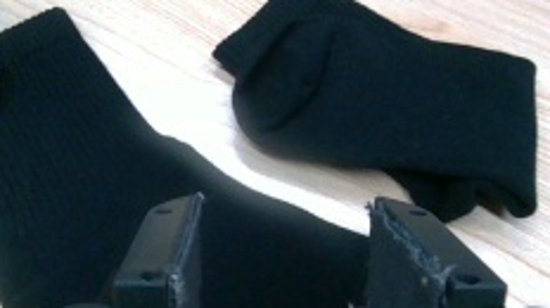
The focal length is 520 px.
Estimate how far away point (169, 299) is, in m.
0.073
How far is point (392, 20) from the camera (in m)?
0.249
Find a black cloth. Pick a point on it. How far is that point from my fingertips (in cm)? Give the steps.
Where the fingertips would meet: at (274, 247), depth ≈ 11.2 cm
Black cloth: at (366, 95), depth ≈ 21.0 cm
Ahead = object depth − fingertip depth = 21.0 − 11.2 = 9.8 cm
Right of the fingertips ≈ 4.5 cm
Down from the fingertips ≈ -5.6 cm
Straight-line distance = √(ahead² + right² + down²) = √(9.8² + 4.5² + (-5.6)²) = 12.2 cm
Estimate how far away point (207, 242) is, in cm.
18.8
